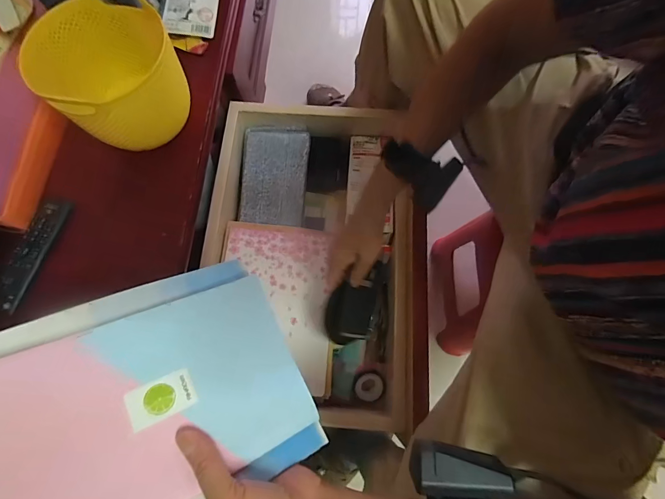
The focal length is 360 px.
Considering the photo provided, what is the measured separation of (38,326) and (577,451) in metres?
0.441

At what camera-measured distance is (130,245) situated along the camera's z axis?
56.1 cm

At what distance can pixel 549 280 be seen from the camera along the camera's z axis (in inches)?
13.20

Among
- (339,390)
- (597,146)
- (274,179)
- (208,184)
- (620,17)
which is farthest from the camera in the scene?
(208,184)

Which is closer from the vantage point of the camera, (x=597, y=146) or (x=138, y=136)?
(x=597, y=146)

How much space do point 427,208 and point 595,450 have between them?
0.290 m

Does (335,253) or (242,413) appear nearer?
(242,413)

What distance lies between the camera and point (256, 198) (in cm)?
63.4

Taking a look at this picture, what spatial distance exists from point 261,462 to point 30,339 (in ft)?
0.631

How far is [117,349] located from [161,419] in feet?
0.202

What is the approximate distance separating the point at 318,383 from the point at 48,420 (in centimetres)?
35.4

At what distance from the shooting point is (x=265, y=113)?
643 millimetres

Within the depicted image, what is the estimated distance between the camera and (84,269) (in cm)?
51.5

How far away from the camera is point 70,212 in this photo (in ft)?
1.660

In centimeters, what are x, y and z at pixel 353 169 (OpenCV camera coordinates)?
(3.8, -14.6, 64.9)

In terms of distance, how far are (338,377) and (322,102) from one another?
2.182 feet

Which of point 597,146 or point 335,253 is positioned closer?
point 597,146

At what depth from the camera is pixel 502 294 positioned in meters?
0.393

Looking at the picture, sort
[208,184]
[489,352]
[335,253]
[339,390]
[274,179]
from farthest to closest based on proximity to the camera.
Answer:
[208,184] > [274,179] > [339,390] > [335,253] > [489,352]

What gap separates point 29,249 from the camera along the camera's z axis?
467 millimetres

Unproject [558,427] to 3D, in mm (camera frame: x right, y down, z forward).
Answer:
(199, 156, 314)

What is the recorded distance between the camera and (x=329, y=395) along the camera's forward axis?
54.5cm

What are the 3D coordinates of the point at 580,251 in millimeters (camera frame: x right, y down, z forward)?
(192, 2, 276)
